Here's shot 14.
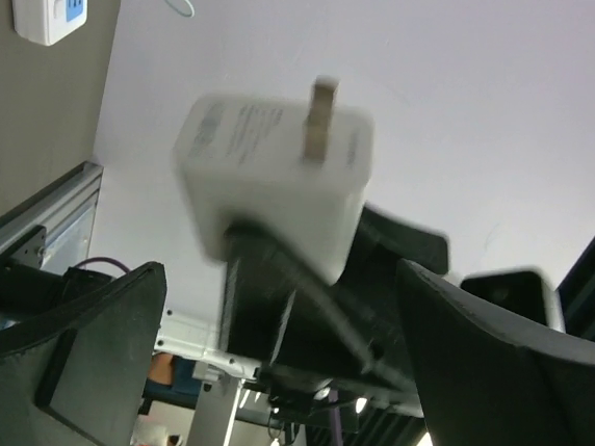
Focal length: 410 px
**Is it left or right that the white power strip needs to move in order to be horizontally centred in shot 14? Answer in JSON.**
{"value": "right"}

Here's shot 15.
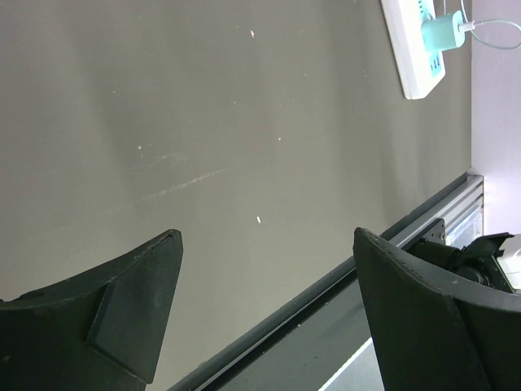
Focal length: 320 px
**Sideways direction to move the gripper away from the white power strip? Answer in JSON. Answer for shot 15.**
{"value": "left"}

